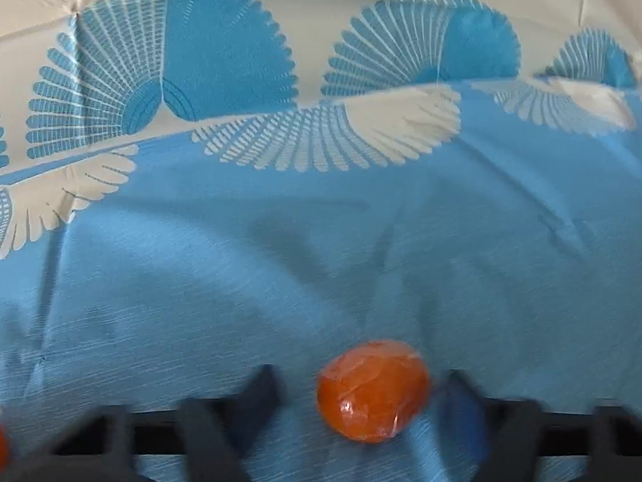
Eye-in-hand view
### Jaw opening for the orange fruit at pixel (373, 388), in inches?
It's about 1.5 in across.

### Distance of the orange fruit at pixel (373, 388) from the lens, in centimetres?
Its depth is about 13.4 cm.

